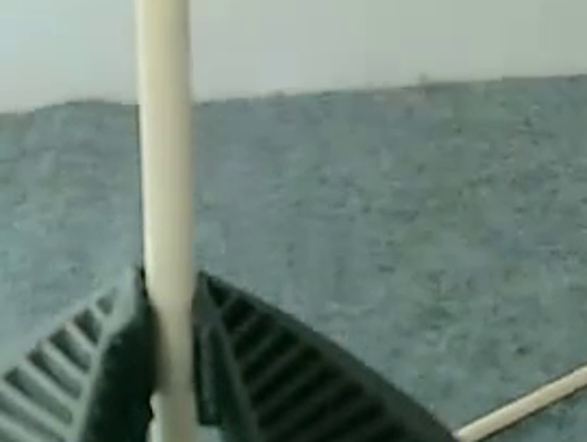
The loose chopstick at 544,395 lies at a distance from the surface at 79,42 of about 28.8 cm.
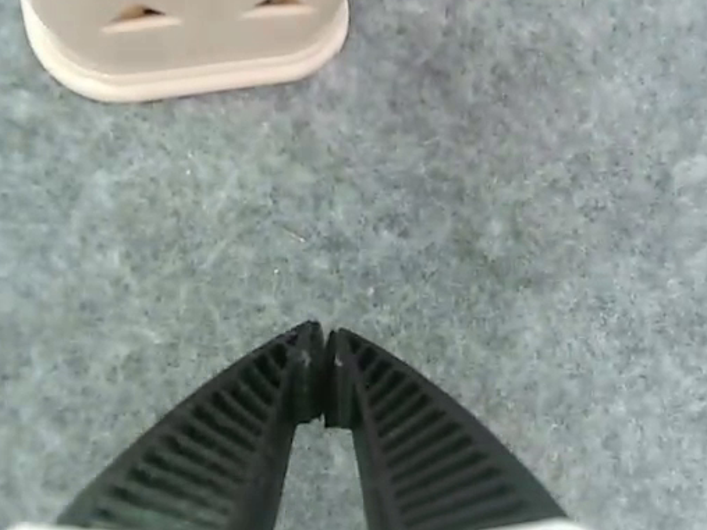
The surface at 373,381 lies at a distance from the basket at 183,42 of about 8.0 cm.
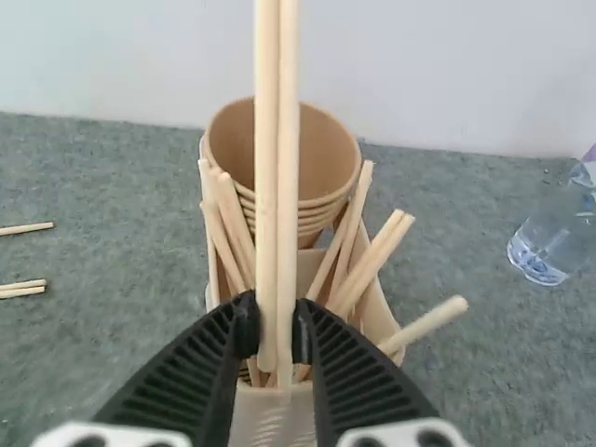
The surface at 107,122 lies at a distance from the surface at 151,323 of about 23.1 cm.
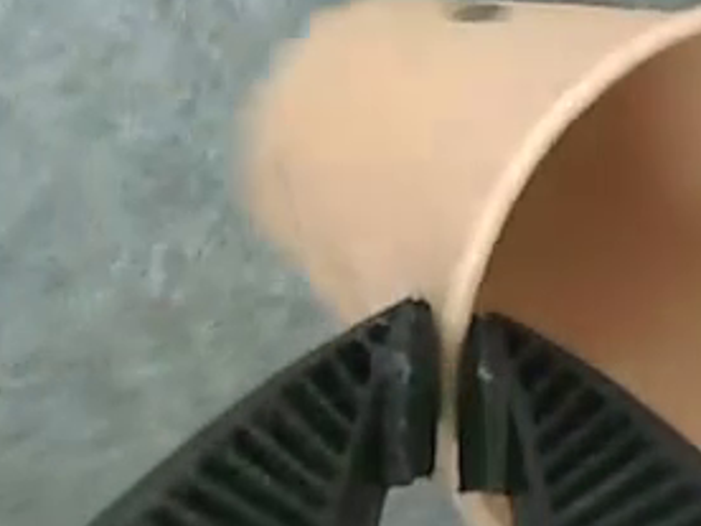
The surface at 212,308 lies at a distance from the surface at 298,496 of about 16.2 cm.
